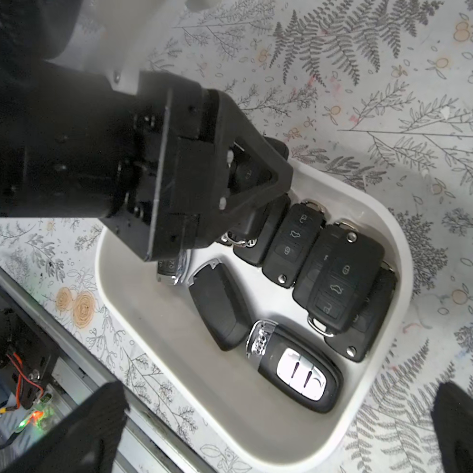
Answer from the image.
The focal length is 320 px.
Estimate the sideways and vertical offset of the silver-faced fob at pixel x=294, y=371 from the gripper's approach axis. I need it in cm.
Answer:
Right by 1 cm and down by 11 cm.
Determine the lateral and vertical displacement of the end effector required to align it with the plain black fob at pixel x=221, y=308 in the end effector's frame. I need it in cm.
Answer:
Left by 5 cm and down by 10 cm.
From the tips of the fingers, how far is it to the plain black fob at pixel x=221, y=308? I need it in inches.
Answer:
7 in.
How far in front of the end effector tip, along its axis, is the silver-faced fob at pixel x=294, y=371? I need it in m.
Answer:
0.10 m.
